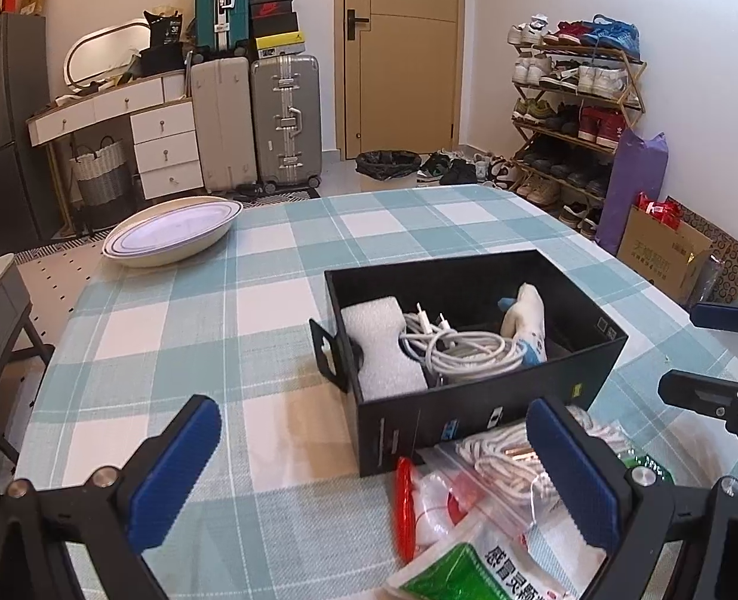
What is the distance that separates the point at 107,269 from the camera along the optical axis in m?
0.404

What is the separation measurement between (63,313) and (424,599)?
5.041 ft

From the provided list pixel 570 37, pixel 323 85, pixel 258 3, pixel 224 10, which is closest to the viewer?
pixel 570 37

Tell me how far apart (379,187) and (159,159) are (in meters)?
1.214

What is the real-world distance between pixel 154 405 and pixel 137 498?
0.217 metres

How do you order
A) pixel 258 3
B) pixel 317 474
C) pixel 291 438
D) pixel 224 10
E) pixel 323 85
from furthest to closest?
pixel 323 85
pixel 258 3
pixel 224 10
pixel 291 438
pixel 317 474

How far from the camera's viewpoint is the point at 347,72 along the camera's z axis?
2.053m

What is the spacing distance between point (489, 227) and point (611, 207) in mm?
1097

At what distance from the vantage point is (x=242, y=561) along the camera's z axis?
0.154m

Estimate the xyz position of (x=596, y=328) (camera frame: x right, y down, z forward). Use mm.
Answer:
(158, 21, 219)

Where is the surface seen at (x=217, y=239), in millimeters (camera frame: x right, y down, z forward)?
(-193, -76, 436)

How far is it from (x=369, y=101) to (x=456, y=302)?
7.692ft

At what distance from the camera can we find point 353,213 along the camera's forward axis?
0.531m

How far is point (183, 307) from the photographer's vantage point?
1.116 feet

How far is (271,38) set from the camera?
1.493m

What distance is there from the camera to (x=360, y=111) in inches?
88.21

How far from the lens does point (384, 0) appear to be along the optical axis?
1.795m

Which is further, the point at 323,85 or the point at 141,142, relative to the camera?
the point at 323,85

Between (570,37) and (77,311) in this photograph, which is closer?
(77,311)

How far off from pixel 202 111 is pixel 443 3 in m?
1.781

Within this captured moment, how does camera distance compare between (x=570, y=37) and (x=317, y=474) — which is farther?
(x=570, y=37)

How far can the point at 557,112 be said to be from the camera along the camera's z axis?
144.9 centimetres

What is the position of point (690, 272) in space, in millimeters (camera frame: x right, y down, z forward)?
(1090, -83, 884)
